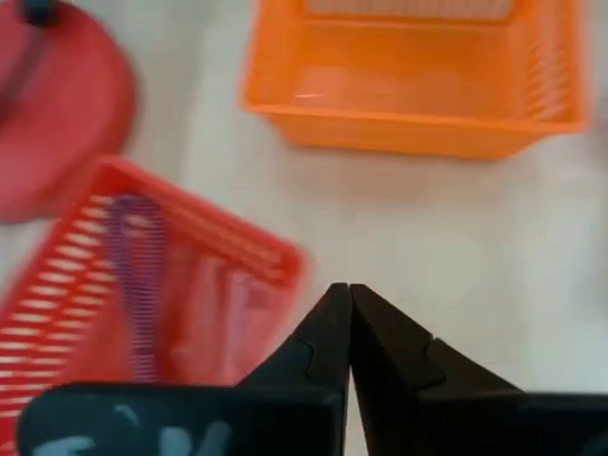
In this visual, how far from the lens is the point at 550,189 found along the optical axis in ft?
0.73

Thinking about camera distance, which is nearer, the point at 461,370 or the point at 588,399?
the point at 588,399

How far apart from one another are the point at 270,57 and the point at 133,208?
10.2 centimetres

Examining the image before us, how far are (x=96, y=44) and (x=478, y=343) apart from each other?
27.0 cm

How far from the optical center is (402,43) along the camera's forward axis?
255 millimetres

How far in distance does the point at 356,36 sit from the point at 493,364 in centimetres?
20.6

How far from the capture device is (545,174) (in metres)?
0.23

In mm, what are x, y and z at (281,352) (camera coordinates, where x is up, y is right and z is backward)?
(-21, -4, -68)

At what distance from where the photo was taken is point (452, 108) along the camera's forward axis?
239mm

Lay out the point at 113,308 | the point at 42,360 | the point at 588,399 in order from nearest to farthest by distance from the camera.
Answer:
1. the point at 588,399
2. the point at 42,360
3. the point at 113,308

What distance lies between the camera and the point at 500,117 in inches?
9.23

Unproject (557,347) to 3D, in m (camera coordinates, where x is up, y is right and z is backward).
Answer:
(-0.058, 0.124, -0.199)

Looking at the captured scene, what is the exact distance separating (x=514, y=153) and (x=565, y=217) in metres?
0.05

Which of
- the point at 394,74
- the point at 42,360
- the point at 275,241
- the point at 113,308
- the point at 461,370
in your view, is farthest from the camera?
the point at 394,74

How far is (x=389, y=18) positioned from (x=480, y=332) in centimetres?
19.2

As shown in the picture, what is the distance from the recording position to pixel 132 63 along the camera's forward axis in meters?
0.27

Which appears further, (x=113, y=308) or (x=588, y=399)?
(x=113, y=308)

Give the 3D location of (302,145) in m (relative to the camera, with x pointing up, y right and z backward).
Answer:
(0.048, -0.001, -0.236)

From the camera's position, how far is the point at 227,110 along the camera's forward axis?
252 millimetres

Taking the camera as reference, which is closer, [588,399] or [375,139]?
[588,399]

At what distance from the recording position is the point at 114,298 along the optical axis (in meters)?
0.22

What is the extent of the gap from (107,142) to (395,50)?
0.597 ft

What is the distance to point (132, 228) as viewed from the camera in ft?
0.67
